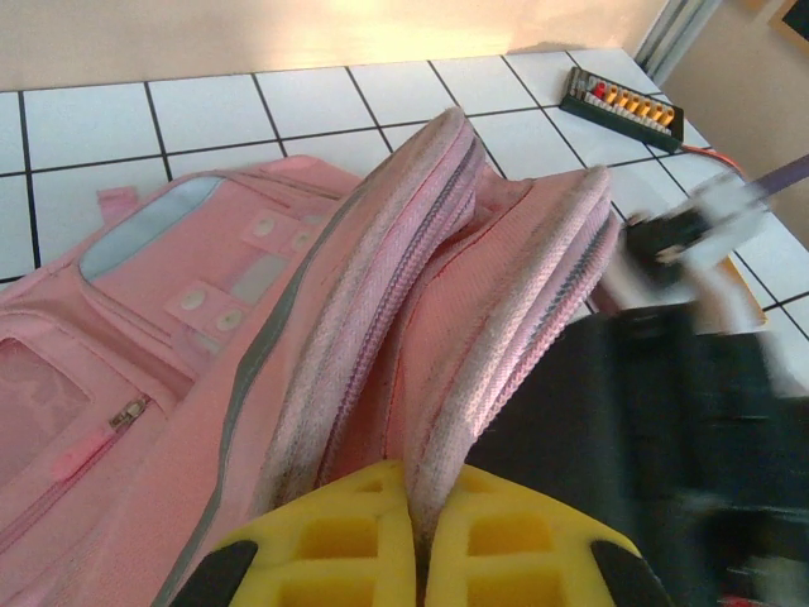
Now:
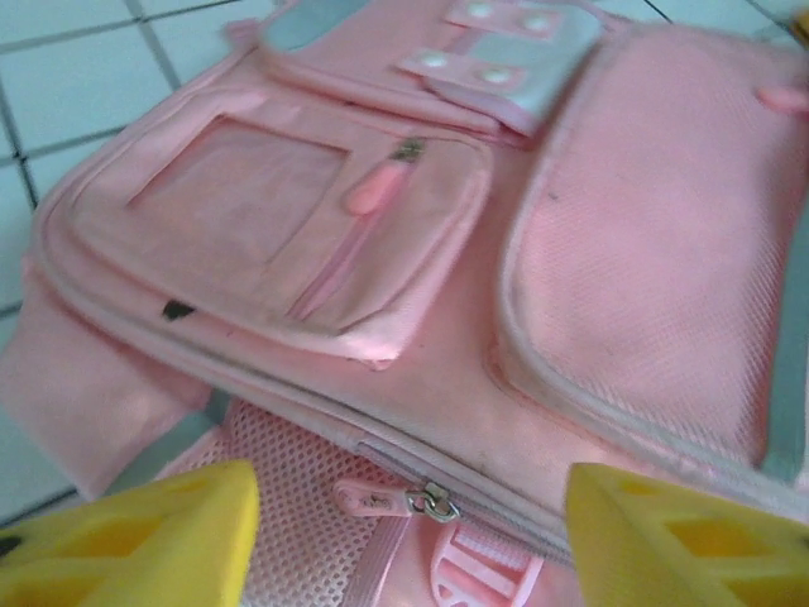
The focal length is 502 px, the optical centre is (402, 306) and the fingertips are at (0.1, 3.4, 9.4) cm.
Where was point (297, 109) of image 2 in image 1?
[72, 343]
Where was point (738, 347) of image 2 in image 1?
out of view
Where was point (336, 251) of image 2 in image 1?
[17, 517]
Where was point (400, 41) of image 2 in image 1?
[189, 267]
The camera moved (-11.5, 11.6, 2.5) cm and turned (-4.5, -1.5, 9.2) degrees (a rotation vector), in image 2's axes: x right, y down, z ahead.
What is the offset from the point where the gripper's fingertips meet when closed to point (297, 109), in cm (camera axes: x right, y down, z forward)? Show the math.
Match in image 1: (72, 343)
Lens distortion: small
With the camera's turn undone = (72, 343) rotated by (4.5, 1.5, -9.2) degrees = (99, 353)
Disparity in y = 353 - 109 = 244 px
Pixels from centre = 353 - 306 = 47 px
Depth = (focal length * move down - pixels from centre * move ahead) / disparity = (502 * 11.6 - 47 * 2.5) / 244 = (5823.2 - 117.5) / 244 = 5705.7 / 244 = 23.4 cm
Right of the camera = (x - centre x) * depth / focal length = (297 - 402) * 23.4 / 502 = -4.9 cm
Down from the camera = (y - centre y) * depth / focal length = (109 - 306) * 23.4 / 502 = -9.2 cm
From the fingertips = (right, down, depth) - fingertips = (-4.9, -9.2, 23.4) - (0.1, 3.4, 9.4) = (-5.0, -12.6, 14.0) cm
Between the fingers? no
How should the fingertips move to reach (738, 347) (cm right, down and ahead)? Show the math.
Match in image 1: out of view, so can't triangulate
Depth ≈ 15.2 cm
Right of the camera = (x - centre x) * depth / focal length = (738 - 402) * 15.2 / 502 = 10.2 cm
Down from the camera = (y - centre y) * depth / focal length = (347 - 306) * 15.2 / 502 = 1.2 cm
From the fingertips = (right, down, depth) - fingertips = (10.2, 1.2, 15.2) - (0.1, 3.4, 9.4) = (10.1, -2.2, 5.8) cm
Between the fingers? no
